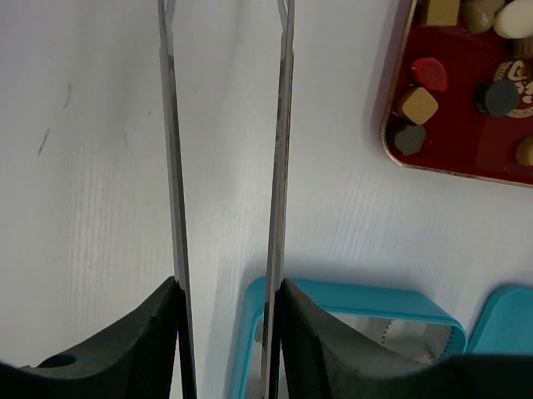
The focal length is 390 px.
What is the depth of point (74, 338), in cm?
35.8
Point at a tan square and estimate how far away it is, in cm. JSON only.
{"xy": [417, 106], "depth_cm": 30.5}
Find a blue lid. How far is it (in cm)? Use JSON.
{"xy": [514, 325], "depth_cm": 38.3}
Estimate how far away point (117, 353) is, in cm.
7.9
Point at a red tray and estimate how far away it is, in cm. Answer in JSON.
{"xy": [470, 143], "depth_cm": 32.7}
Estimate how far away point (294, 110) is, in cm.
31.3
